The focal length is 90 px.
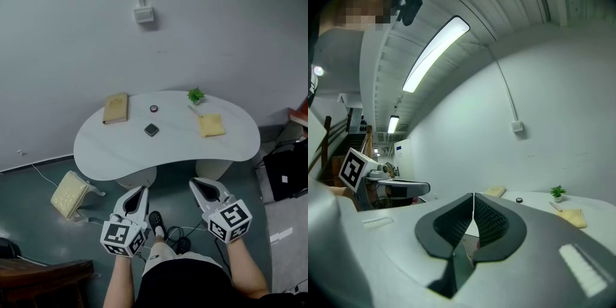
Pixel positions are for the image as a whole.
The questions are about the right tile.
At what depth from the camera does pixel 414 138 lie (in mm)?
2487

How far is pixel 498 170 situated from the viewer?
2.783 feet

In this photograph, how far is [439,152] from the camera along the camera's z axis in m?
1.557

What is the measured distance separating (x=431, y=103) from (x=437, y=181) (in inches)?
62.48

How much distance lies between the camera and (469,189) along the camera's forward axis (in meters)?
1.150

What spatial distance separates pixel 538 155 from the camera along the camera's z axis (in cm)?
57.7

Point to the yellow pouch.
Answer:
(575, 217)

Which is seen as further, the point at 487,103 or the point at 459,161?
the point at 459,161

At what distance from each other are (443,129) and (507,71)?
3.818ft

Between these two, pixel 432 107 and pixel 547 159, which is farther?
pixel 432 107

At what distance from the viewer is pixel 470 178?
1.127 m

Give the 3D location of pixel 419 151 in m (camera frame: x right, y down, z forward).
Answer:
(-1.076, -0.049, 2.256)

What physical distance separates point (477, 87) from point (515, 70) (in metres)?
0.471

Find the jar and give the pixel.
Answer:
[518, 200]

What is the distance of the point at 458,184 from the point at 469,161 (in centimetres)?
42.4

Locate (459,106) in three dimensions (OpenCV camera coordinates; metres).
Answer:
(-0.041, -0.632, 1.145)

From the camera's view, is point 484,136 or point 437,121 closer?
point 484,136

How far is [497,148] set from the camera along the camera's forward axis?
83.8 centimetres

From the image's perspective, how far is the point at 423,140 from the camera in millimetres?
2047
